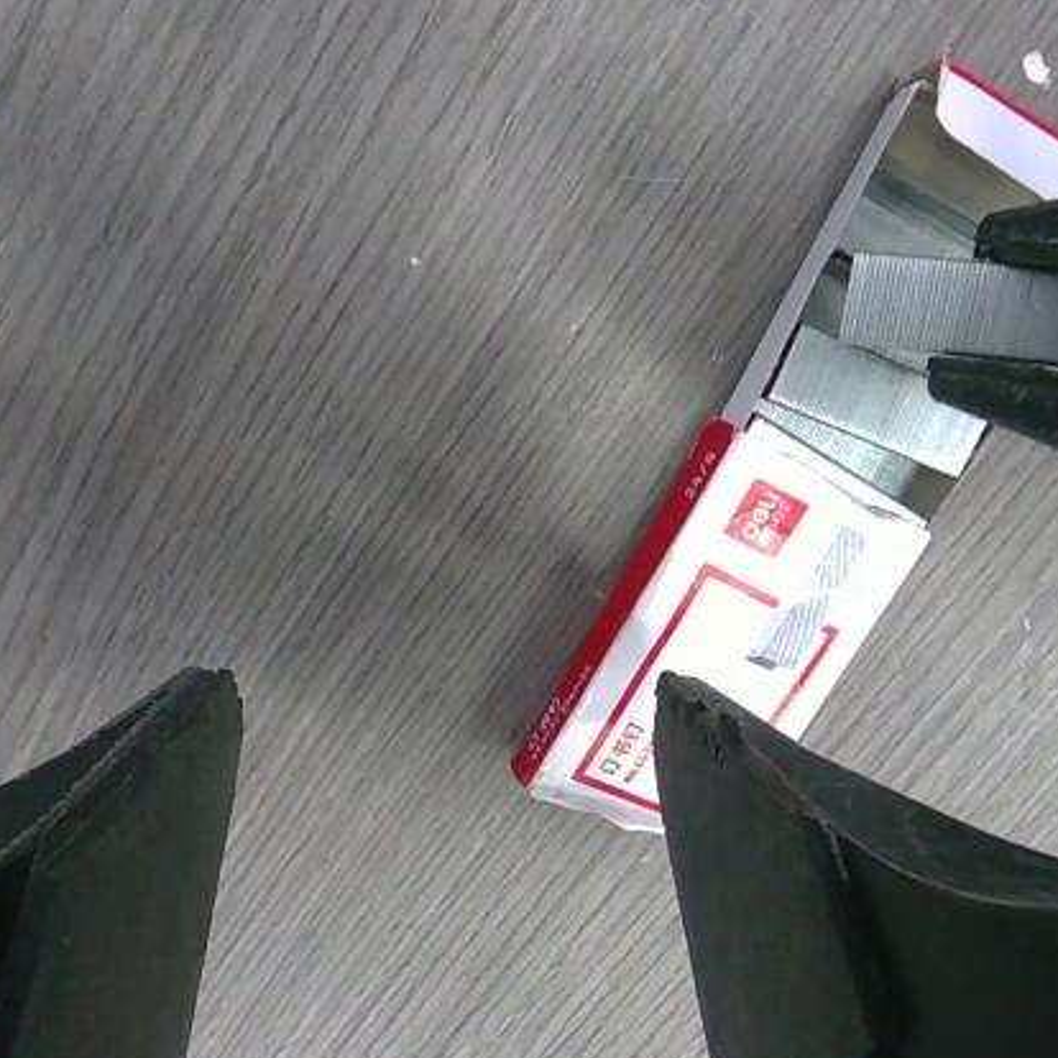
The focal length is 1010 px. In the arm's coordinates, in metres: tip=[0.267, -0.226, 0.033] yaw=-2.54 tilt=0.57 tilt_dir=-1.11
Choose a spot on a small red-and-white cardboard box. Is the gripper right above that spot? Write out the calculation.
Small red-and-white cardboard box: pixel (773, 558)
Where the gripper would land: (432, 643)
Gap right in the picture ≈ 0.053 m
Gap up in the picture ≈ 0.017 m
Picture right, in the arm's axes = (cos(yaw), sin(yaw)) = (cos(-2.54), sin(-2.54)) = (-0.824, -0.566)
Picture up, in the arm's axes = (-sin(yaw), cos(yaw)) = (0.566, -0.824)
Move = gap right · picture right + gap up · picture up = 0.053 · (-0.824, -0.566) + 0.017 · (0.566, -0.824) = (-0.034, -0.044) m
New position = tip + move = (0.267, -0.226) + (-0.034, -0.044) = (0.233, -0.270) m
Distance to move = √((-0.034)² + (-0.044)²) = 0.056 m
Lined up (within 0.02 m)? 0.056 ≥ 0.02, so no
